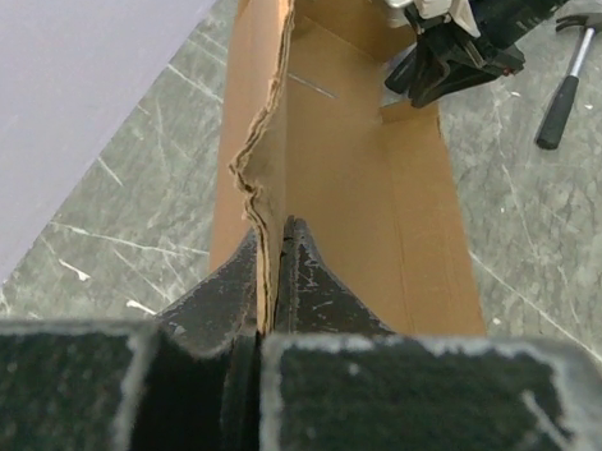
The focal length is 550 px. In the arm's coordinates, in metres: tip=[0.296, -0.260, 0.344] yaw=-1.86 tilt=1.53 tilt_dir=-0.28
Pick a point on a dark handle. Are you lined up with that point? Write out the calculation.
Dark handle: pixel (551, 128)
Spot straight below the gripper: (429, 442)
Offset right in the image ≈ 0.143 m
Offset up in the image ≈ 0.251 m
Image right, in the arm's axes = (cos(yaw), sin(yaw)) = (cos(-1.86), sin(-1.86)) = (-0.285, -0.958)
Image up, in the arm's axes = (-sin(yaw), cos(yaw)) = (0.958, -0.285)
Move = offset right × image right + offset up × image up = 0.143 × (-0.285, -0.958) + 0.251 × (0.958, -0.285) = (0.200, -0.209) m
Target = tip + move = (0.296, -0.260) + (0.200, -0.209) = (0.496, -0.469) m
Length of the move = √(0.200² + (-0.209)²) = 0.289 m
Lined up (within 0.02 m)? 0.289 ≥ 0.02, so no
